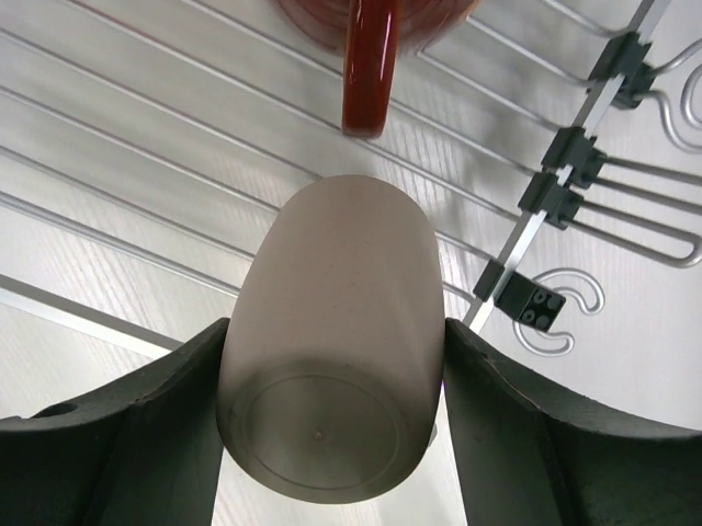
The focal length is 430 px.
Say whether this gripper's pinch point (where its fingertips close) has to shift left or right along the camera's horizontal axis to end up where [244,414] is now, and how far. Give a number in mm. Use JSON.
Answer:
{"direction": "left", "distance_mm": 22}

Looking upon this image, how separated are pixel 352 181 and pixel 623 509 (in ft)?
0.398

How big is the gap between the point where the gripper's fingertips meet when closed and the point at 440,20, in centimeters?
12.4

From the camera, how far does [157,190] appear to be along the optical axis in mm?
248

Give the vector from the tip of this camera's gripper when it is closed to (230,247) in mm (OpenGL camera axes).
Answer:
(-69, 32, -112)

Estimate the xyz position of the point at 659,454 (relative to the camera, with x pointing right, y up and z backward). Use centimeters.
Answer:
(3.3, -2.0, -4.6)

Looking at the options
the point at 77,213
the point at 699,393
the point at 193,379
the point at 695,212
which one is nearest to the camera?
the point at 193,379

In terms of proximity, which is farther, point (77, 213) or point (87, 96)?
point (77, 213)

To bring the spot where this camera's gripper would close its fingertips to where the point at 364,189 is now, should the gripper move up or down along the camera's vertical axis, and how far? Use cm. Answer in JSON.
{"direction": "up", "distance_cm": 4.7}

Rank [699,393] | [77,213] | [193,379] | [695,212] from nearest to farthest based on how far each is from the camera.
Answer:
[193,379] → [695,212] → [77,213] → [699,393]

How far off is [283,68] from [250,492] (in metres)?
0.297

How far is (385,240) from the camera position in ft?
0.421

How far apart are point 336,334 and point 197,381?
1.30 inches

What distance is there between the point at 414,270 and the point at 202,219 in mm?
170

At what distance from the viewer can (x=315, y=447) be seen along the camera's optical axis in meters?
0.105

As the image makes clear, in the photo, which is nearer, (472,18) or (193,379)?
(193,379)

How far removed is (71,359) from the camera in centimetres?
28.1

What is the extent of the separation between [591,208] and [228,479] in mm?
302

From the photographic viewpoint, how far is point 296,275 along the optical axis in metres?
0.114

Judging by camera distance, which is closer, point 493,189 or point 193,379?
point 193,379

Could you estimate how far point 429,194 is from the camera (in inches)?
10.13

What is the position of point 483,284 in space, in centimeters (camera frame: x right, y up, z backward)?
(6.5, -0.9, -21.1)

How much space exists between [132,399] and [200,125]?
0.193 meters

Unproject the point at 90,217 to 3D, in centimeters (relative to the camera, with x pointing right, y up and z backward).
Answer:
(-15.4, 2.9, -25.2)

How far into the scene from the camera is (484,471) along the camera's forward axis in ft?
0.310

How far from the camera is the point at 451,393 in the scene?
12.3cm

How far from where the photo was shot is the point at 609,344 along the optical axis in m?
0.298
